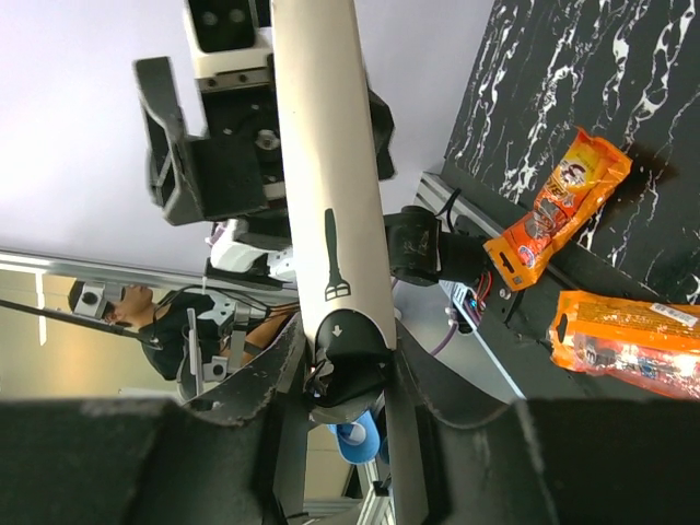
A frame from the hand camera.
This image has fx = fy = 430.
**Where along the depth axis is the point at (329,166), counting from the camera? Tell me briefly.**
In camera coordinates, the point at (329,166) has a depth of 4.9 in.

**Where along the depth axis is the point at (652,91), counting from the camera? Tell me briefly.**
In camera coordinates, the point at (652,91) has a depth of 14.0 in.

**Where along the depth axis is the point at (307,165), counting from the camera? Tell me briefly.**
In camera coordinates, the point at (307,165) has a depth of 5.0 in.

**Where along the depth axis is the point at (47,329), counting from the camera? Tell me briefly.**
In camera coordinates, the point at (47,329) has a depth of 101.1 in.

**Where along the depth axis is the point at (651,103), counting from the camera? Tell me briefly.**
In camera coordinates, the point at (651,103) has a depth of 14.0 in.

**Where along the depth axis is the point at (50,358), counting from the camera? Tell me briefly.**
In camera coordinates, the point at (50,358) has a depth of 103.3 in.

